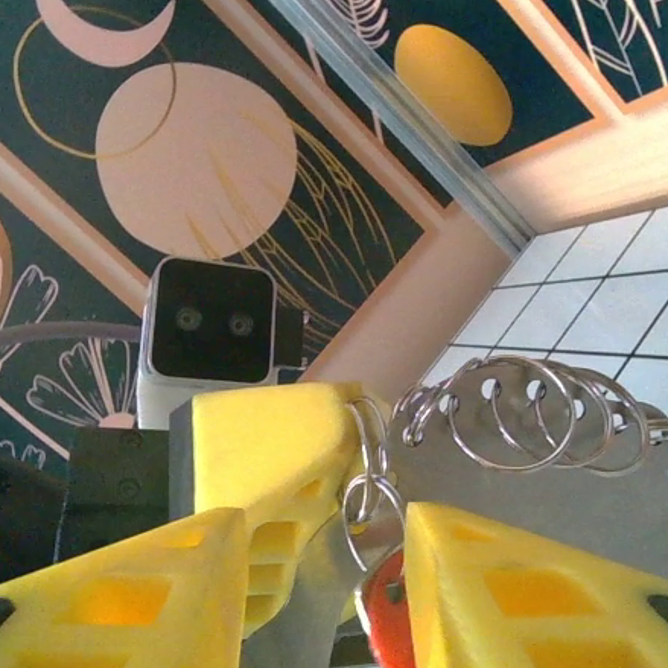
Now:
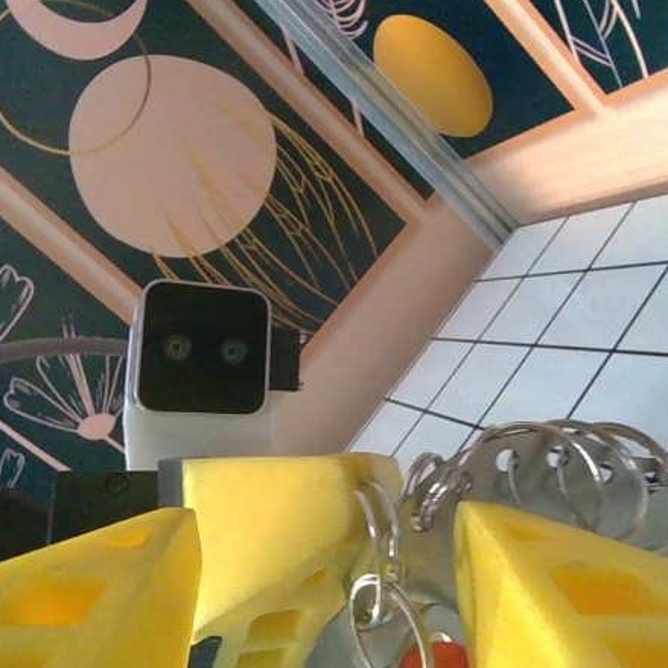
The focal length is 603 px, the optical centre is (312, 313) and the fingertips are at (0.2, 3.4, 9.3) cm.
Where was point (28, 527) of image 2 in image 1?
[47, 503]
